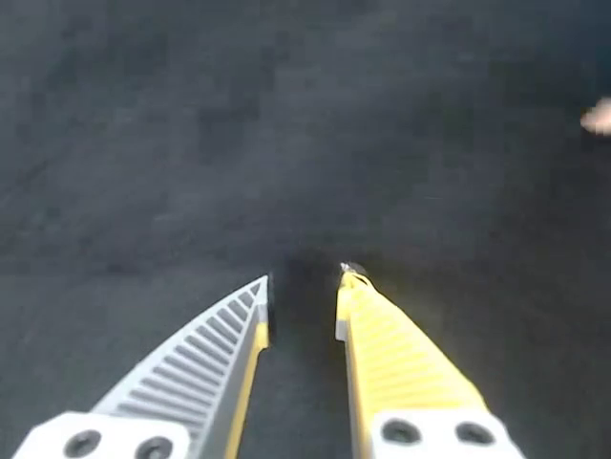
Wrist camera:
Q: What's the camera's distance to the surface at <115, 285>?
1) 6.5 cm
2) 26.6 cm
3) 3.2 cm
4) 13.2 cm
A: 4
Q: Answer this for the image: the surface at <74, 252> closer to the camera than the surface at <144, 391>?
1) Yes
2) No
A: 2
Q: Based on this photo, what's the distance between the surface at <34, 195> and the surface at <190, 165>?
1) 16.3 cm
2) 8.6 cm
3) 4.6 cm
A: 3
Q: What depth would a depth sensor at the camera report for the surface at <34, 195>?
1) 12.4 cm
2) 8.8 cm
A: 1
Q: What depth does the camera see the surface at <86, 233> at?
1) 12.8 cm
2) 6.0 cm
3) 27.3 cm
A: 1
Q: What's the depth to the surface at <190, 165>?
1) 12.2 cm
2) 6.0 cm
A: 1
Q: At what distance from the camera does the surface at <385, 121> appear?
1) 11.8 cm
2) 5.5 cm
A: 1
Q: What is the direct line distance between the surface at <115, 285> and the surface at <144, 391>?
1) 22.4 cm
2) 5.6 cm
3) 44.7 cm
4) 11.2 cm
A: 2
